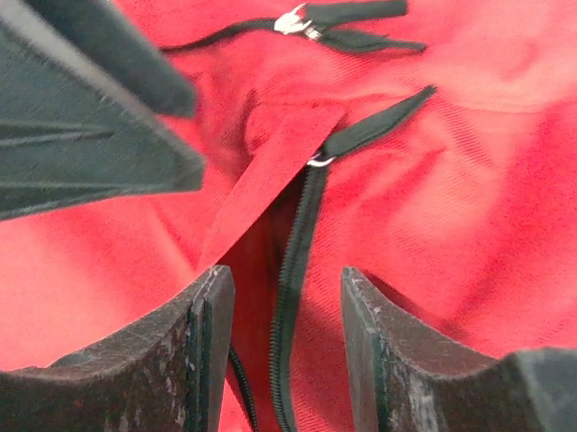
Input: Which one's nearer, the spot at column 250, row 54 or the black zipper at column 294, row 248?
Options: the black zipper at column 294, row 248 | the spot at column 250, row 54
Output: the black zipper at column 294, row 248
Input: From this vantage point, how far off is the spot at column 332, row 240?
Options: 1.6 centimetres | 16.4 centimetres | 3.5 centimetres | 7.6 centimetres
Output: 16.4 centimetres
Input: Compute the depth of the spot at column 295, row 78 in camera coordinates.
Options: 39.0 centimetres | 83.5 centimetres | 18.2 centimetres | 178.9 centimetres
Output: 18.2 centimetres
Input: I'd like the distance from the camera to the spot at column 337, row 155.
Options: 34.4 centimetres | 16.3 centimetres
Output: 16.3 centimetres
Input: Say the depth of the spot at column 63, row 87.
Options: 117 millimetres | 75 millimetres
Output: 117 millimetres
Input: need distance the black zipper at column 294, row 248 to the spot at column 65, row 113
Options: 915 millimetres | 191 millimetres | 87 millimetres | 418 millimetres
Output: 87 millimetres
